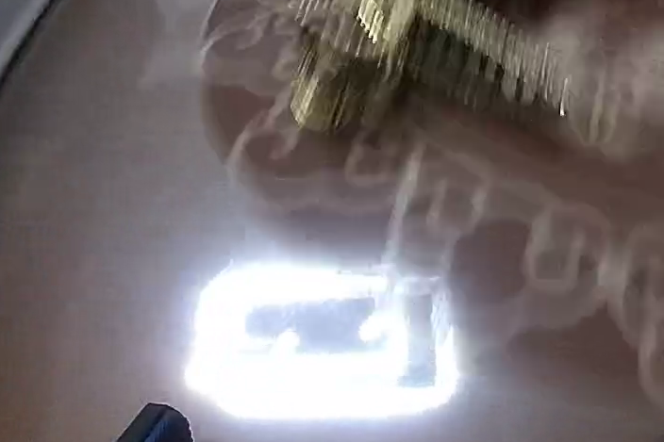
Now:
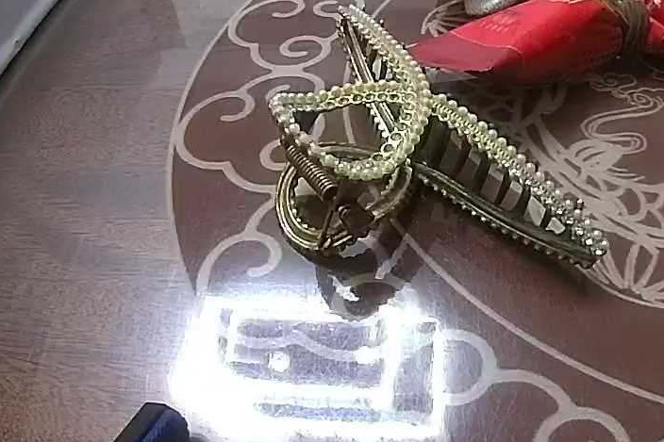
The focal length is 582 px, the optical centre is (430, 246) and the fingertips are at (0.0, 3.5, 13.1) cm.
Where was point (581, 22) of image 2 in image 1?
out of view
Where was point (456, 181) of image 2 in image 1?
[440, 67]
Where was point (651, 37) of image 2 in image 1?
out of view
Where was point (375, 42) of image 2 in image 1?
out of view
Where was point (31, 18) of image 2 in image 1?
out of view
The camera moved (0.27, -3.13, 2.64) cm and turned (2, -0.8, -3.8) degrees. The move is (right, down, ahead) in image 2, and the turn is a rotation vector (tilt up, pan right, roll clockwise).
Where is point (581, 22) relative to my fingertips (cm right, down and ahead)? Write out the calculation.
Match in image 1: out of view, so can't triangulate
Depth by eye: about 16.7 cm
Right of the camera: about 4.7 cm
Down from the camera: about -7.0 cm
From the fingertips = (right, down, depth) - fingertips = (4.7, -7.0, 16.7) - (0.0, 3.5, 13.1) = (4.7, -10.5, 3.6) cm
Would the fingertips close on that exact spot? no
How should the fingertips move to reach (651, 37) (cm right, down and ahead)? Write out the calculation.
Match in image 1: out of view, so can't triangulate
Depth by eye: about 17.9 cm
Right of the camera: about 7.5 cm
Down from the camera: about -7.1 cm
From the fingertips = (right, down, depth) - fingertips = (7.5, -7.1, 17.9) - (0.0, 3.5, 13.1) = (7.5, -10.6, 4.8) cm
Would the fingertips close on that exact spot? no
